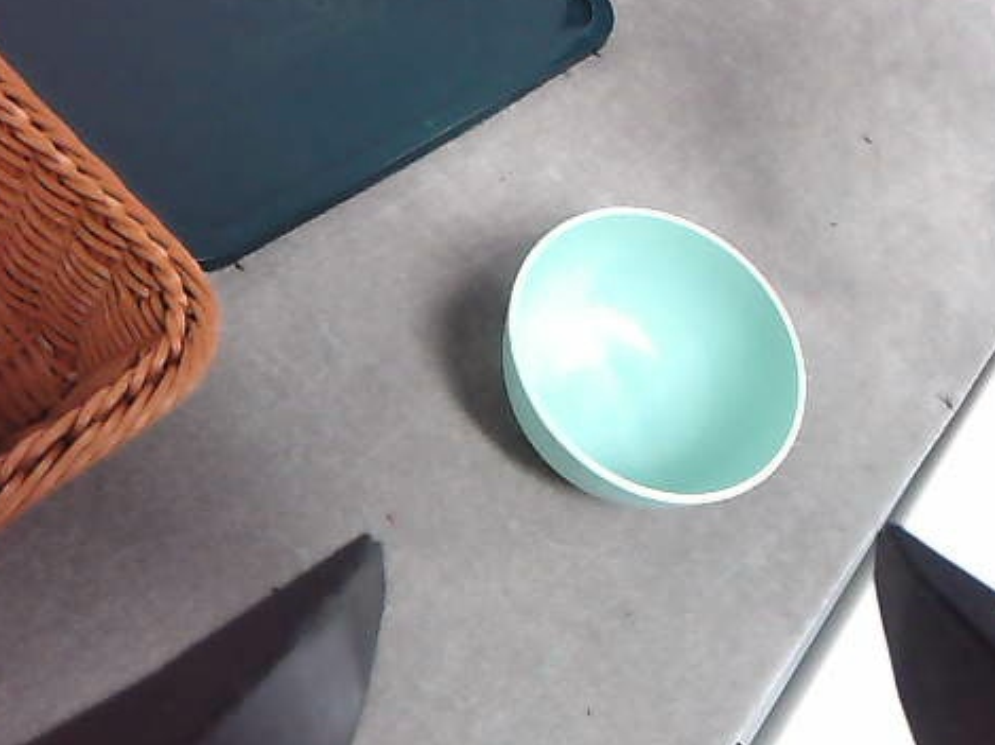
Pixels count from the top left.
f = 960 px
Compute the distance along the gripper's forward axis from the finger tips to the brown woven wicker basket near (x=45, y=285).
185 millimetres
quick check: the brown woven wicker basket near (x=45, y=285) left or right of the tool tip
left
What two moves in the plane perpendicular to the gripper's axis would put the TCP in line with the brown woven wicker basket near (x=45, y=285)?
left: 186 millimetres and down: 24 millimetres
